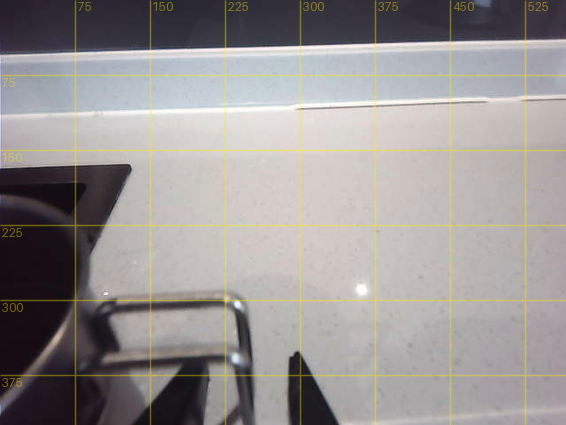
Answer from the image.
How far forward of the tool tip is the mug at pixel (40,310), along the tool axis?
In the pointing direction, the distance still to close between the jaws and the mug at pixel (40,310) is 0.7 inches.
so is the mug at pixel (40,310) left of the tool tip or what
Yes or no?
Yes
